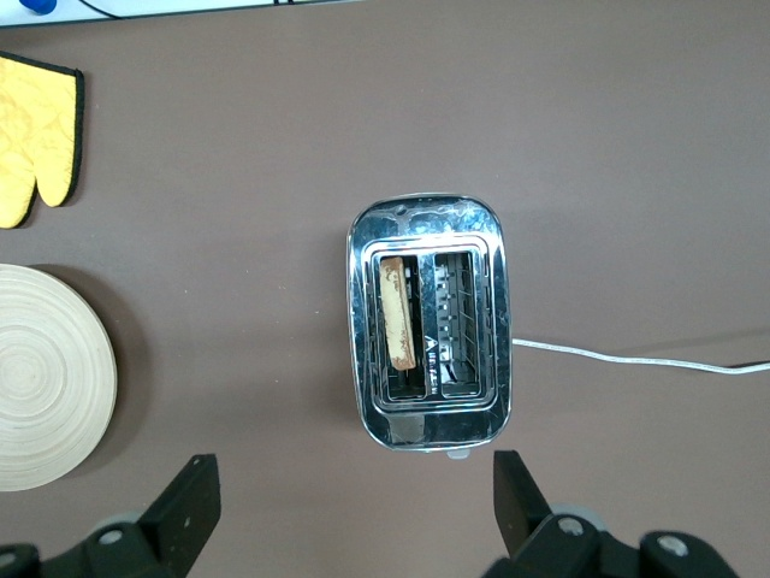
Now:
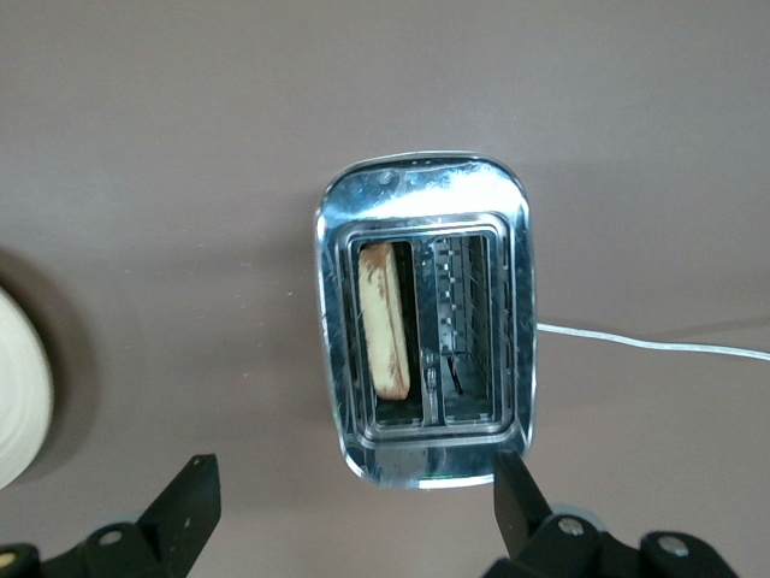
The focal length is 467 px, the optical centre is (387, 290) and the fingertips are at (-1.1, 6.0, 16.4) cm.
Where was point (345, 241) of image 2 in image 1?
[369, 255]
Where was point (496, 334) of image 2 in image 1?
[480, 325]
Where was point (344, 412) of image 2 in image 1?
[364, 386]
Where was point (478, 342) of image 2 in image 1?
[468, 342]
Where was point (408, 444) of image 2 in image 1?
[414, 413]
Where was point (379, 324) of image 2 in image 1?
[394, 308]
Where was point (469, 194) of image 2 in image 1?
[459, 222]
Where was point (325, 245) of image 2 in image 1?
[354, 257]
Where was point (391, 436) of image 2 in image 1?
[401, 407]
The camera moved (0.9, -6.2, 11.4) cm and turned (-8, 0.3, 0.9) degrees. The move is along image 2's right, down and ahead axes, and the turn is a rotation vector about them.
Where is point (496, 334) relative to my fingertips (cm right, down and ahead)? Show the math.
Match in image 1: (480, 325)
Lens distortion: small
Without the rotation = (480, 325) rotated by (8, -0.3, -0.9) degrees = (477, 258)
Parallax in y = 258 - 334 = -76 px
Pixels from centre = 258 - 290 = -32 px
Depth = (focal length × move down - pixels from centre × move ahead) / parallax = (467 × (-6.2) - (-32) × 11.4) / (-76) = (-2895.4 - (-364.8)) / (-76) = -2530.6 / (-76) = 33.3 cm
Right of the camera = (x - centre x) × depth / focal length = (496 - 387) × 33.3 / 467 = 7.8 cm
Down from the camera = (y - centre y) × depth / focal length = (334 - 290) × 33.3 / 467 = 3.1 cm
Offset = (right, down, depth) - fingertips = (7.8, 3.1, 33.3) - (-1.1, 6.0, 16.4) = (8.9, -2.9, 16.9) cm
Is that point where the fingertips would close? no
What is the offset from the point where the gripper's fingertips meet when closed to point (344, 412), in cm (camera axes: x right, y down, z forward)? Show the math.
Match in image 1: (364, 386)
Lens distortion: small
Without the rotation = (364, 386) rotated by (8, -0.3, -0.9) degrees = (363, 320)
Parallax in y = 320 - 412 = -92 px
Pixels from centre = 320 - 290 = 30 px
Depth = (focal length × move down - pixels from centre × move ahead) / parallax = (467 × (-6.2) - 30 × 11.4) / (-92) = (-2895.4 - 342) / (-92) = -3237.4 / (-92) = 35.2 cm
Right of the camera = (x - centre x) × depth / focal length = (344 - 387) × 35.2 / 467 = -3.2 cm
Down from the camera = (y - centre y) × depth / focal length = (412 - 290) × 35.2 / 467 = 9.2 cm
Offset = (right, down, depth) - fingertips = (-3.2, 9.2, 35.2) - (-1.1, 6.0, 16.4) = (-2.1, 3.2, 18.8) cm
Is that point where the fingertips would close? no
